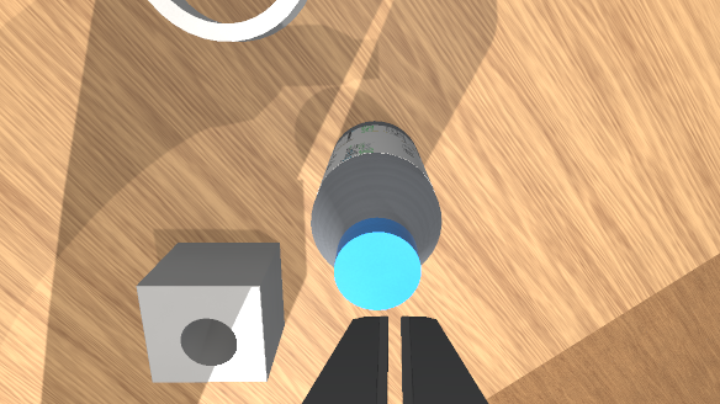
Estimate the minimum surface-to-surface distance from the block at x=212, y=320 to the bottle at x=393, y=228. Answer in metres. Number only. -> 0.055
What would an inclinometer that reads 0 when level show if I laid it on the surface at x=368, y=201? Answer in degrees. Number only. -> 61
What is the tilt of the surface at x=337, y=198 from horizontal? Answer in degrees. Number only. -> 61
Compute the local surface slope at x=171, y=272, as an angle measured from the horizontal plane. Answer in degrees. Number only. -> 90
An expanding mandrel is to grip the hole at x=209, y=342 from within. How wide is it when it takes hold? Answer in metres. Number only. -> 0.032
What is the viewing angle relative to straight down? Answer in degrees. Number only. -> 20
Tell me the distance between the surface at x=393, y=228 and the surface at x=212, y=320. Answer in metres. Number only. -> 0.199
